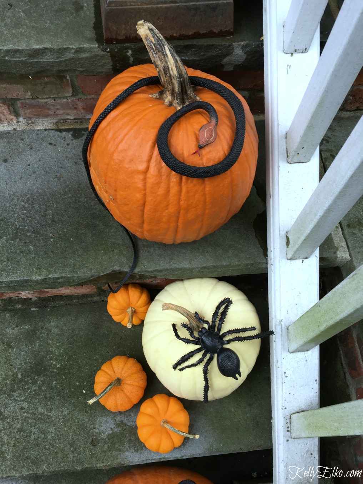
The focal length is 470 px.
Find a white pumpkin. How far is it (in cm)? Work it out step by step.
Location: (176, 348)
Opposite edges: (180, 396), (215, 279)
Apparent size = sqrt((215 - 180)^2 + (396 - 279)^2) = 122 px
Real size ≈ 26.0 cm
Distance = focal length * real size / apparent size = 470 * 26.0 / 122 = 100.2 cm
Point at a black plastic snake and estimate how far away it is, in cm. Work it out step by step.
Location: (164, 142)
Opposite edges: (99, 202), (232, 93)
Apparent size = sqrt((232 - 99)^2 + (202 - 93)^2) = 172 px
Real size ≈ 28.3 cm
Distance = focal length * real size / apparent size = 470 * 28.3 / 172 = 77.3 cm
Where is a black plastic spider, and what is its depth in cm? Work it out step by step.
Location: (215, 344)
Opposite edges: (204, 401), (231, 300)
Apparent size = sqrt((231 - 204)^2 + (401 - 300)^2) = 105 px
Real size ≈ 20.4 cm
Distance = focal length * real size / apparent size = 470 * 20.4 / 105 = 91.3 cm
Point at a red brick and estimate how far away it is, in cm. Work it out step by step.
Location: (58, 108)
Opposite edges: (20, 110), (93, 107)
Apparent size = sqrt((93 - 20)^2 + (110 - 107)^2) = 73 px
Real size ≈ 16.4 cm
Distance = focal length * real size / apparent size = 470 * 16.4 / 73 = 105.6 cm
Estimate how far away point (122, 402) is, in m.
1.037
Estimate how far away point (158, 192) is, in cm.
82.3
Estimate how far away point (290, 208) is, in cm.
92.2
